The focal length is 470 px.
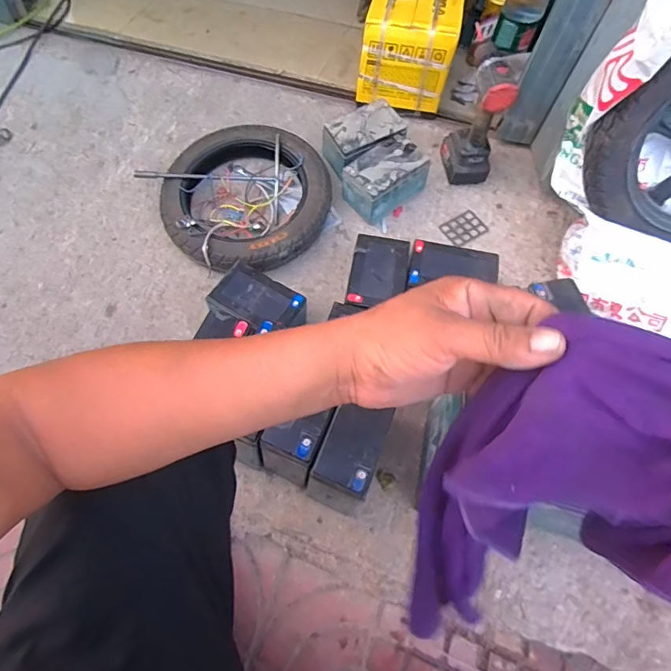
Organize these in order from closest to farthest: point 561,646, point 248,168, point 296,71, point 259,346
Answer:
point 259,346 → point 561,646 → point 248,168 → point 296,71

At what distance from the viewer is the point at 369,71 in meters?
1.02

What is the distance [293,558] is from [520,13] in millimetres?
1211

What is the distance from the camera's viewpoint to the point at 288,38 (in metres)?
1.24

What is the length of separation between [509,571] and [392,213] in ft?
2.19

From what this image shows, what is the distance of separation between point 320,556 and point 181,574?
0.41 m

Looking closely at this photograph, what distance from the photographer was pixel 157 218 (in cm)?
96.2

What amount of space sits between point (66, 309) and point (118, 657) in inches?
26.66

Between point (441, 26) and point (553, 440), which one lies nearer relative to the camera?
point (553, 440)

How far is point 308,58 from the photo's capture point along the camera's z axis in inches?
46.95

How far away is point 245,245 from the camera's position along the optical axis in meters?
0.88

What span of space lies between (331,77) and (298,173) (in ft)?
1.31

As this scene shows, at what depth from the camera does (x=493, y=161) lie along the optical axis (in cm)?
105.8

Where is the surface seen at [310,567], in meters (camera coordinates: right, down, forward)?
(-0.044, 0.356, 0.766)

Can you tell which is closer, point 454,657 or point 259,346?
point 259,346

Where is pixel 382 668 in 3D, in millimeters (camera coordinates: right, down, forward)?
(60, 463, 721)

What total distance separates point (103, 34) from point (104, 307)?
930 mm

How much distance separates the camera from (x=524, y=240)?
993mm

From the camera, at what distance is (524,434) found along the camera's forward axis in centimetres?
29.9

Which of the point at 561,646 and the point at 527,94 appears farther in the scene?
the point at 527,94

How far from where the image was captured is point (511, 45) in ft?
3.59

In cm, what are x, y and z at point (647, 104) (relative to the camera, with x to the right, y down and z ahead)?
(43.6, -33.0, 69.2)

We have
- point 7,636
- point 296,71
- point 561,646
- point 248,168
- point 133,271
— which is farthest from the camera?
point 296,71
